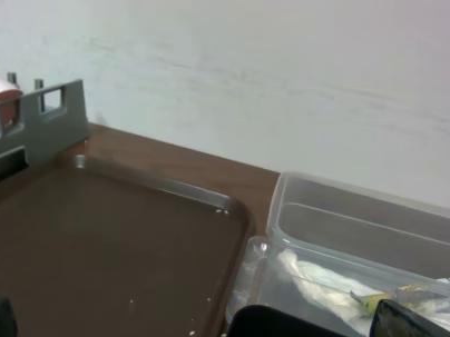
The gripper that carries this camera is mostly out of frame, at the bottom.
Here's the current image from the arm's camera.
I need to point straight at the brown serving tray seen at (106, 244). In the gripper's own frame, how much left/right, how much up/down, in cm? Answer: 8.9 to the left, 13.2 down
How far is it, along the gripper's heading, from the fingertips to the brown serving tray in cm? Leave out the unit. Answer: 25.7
